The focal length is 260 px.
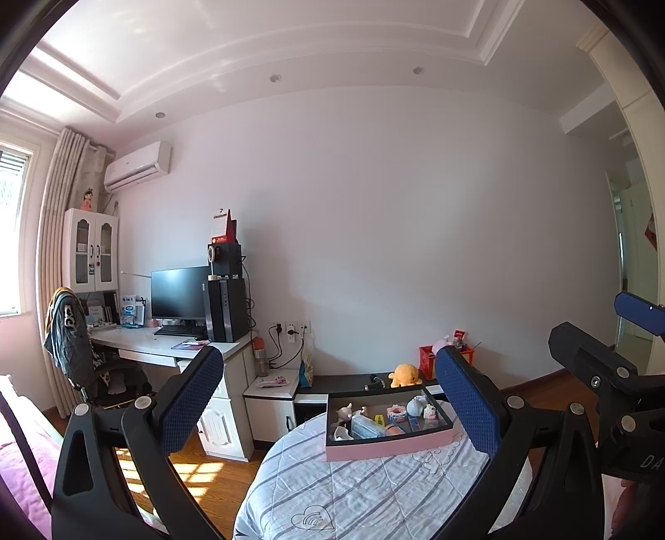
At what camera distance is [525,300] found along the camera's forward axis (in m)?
1.561

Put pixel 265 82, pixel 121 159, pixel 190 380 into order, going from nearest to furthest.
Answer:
1. pixel 190 380
2. pixel 265 82
3. pixel 121 159

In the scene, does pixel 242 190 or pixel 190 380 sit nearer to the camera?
pixel 190 380

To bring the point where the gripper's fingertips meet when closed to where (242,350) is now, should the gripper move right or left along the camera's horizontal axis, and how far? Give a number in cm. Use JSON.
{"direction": "left", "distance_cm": 50.5}

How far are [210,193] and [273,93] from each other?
0.977 meters

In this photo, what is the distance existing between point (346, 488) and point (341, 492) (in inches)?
0.58

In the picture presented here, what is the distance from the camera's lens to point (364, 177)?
167.1 centimetres

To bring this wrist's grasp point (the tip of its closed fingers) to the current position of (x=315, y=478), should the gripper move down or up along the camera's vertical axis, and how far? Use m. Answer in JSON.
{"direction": "down", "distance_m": 0.364}

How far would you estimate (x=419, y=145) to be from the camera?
1.643m

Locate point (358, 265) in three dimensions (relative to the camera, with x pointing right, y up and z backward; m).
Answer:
(0.206, 0.053, -1.663)

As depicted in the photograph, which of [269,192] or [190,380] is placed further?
[269,192]

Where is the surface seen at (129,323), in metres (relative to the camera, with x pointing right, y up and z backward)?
(-1.723, -0.438, -1.721)

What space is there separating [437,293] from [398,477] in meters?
1.425

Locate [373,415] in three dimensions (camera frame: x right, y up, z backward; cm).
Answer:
(12.6, -38.5, -61.4)

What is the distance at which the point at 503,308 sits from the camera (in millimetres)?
1579

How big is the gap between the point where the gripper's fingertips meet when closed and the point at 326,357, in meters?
1.625

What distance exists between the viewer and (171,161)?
1.799 m

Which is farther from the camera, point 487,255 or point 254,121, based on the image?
point 254,121

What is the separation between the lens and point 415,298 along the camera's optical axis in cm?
163.2

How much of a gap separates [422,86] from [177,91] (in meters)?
1.992

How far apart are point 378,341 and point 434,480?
4.345ft

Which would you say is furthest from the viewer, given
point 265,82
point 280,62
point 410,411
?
point 265,82

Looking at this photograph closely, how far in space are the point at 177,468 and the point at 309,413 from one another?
92.2 centimetres

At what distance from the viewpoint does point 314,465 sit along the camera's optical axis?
424 millimetres

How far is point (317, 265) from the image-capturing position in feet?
5.515

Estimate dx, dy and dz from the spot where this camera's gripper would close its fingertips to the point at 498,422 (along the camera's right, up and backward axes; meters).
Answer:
(0.055, -0.013, 0.073)

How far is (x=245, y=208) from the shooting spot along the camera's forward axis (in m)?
1.729
